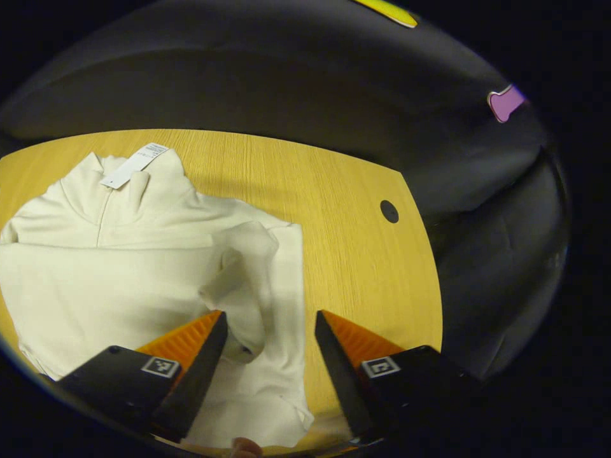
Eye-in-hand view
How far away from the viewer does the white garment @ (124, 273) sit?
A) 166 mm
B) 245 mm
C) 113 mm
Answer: A
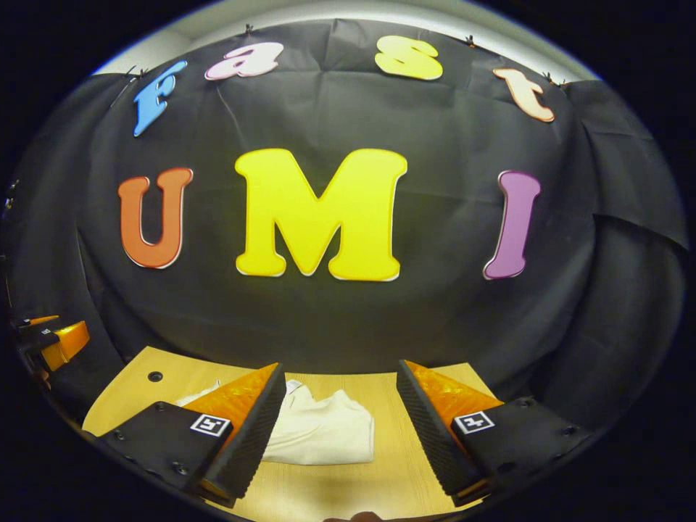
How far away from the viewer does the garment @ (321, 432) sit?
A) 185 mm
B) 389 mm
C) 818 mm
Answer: B
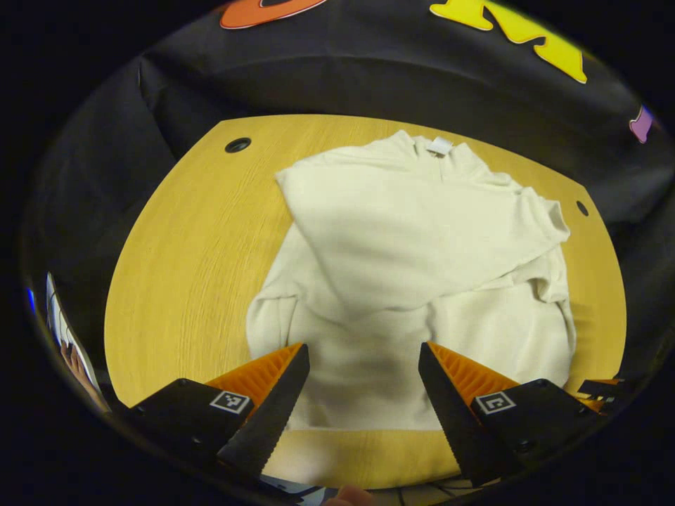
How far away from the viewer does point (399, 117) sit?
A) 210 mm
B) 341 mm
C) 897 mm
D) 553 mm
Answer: B
